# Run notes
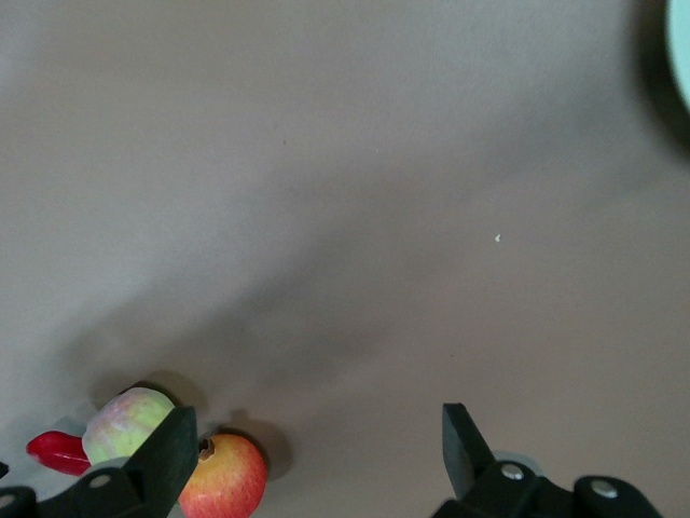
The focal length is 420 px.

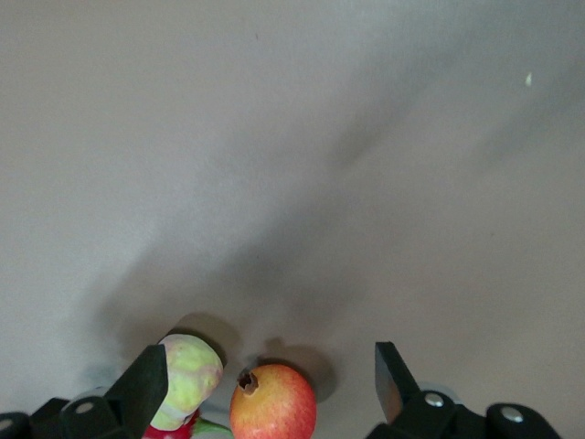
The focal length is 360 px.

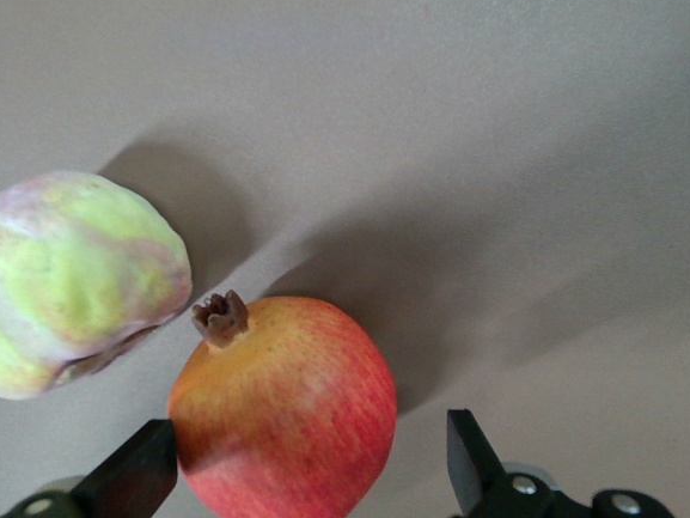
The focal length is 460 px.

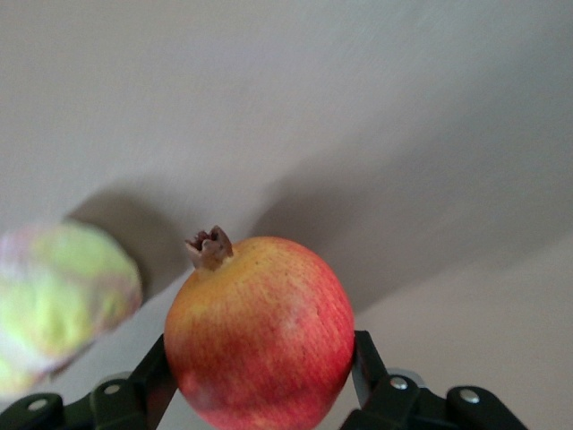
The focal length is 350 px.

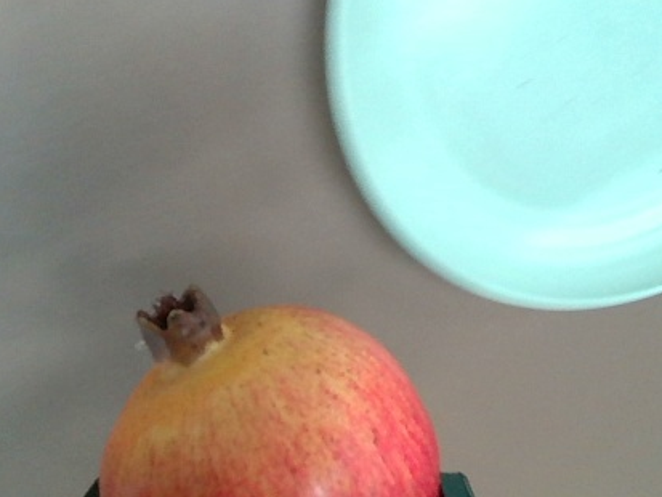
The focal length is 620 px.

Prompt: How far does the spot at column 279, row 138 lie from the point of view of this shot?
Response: 0.248 m

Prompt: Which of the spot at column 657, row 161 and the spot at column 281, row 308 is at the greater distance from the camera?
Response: the spot at column 657, row 161

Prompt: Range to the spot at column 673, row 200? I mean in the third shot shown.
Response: 0.155 m

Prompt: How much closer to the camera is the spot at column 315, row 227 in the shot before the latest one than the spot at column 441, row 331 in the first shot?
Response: 0.152 m

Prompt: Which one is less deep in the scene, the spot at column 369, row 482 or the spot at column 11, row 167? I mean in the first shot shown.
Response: the spot at column 11, row 167

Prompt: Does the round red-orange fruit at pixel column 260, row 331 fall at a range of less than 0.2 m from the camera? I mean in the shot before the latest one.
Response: yep

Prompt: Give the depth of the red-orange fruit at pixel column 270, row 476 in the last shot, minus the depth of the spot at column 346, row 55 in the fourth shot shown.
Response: -0.043 m

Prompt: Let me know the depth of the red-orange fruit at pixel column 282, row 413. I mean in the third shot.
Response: 0.131 m

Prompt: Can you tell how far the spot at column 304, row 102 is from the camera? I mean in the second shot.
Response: 0.235 m

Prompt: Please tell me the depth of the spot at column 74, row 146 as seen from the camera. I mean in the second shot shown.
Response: 0.272 m

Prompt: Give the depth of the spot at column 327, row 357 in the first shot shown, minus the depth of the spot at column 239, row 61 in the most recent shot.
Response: 0.120 m

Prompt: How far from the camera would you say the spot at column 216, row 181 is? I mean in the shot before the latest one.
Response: 0.175 m

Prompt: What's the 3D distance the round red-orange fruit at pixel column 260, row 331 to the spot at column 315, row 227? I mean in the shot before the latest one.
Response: 0.080 m

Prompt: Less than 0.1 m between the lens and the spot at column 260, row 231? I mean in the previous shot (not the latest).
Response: nope

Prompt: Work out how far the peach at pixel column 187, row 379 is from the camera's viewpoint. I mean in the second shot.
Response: 0.290 m

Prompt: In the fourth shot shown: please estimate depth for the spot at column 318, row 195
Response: 0.175 m

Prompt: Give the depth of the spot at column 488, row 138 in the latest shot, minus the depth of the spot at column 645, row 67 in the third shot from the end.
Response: 0.109 m

